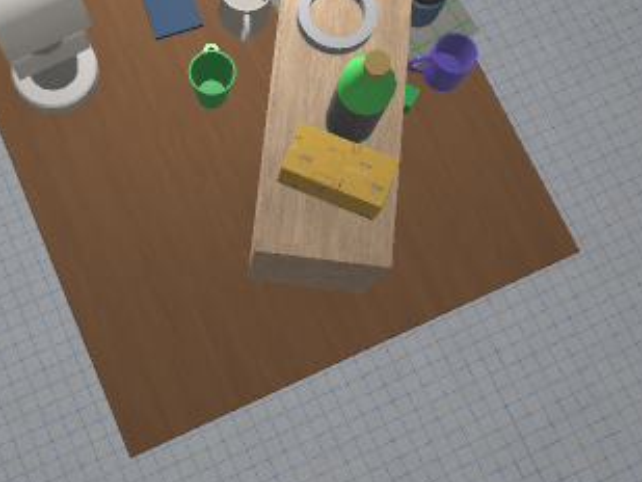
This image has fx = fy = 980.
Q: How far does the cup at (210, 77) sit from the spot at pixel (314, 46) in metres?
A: 0.28 m
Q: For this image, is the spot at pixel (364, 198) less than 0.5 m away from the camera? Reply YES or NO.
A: NO
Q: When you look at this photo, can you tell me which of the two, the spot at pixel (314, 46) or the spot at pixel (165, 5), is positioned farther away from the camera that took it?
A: the spot at pixel (165, 5)
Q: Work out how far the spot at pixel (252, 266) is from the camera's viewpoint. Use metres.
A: 1.37 m
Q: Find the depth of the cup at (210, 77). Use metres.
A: 1.52 m
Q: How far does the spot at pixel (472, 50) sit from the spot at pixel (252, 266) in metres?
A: 0.49 m
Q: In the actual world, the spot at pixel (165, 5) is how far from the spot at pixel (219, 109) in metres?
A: 0.19 m
